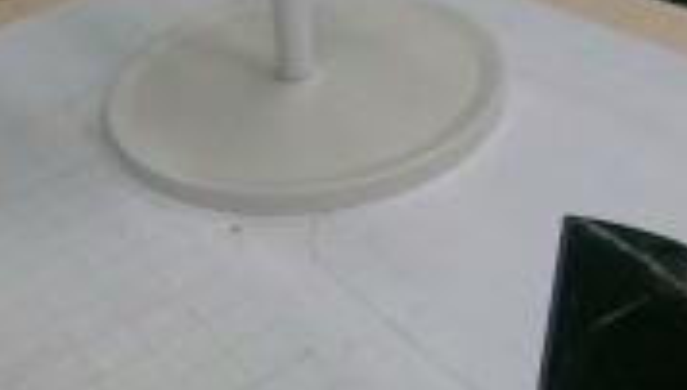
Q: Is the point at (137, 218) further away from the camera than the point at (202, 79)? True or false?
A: false
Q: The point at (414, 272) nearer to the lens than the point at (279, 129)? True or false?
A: true
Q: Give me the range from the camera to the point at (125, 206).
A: 39.2cm
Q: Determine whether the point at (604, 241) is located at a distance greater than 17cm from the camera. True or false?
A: false
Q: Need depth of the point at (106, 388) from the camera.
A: 30.4cm
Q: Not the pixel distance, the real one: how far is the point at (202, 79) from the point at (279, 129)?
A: 7.2cm
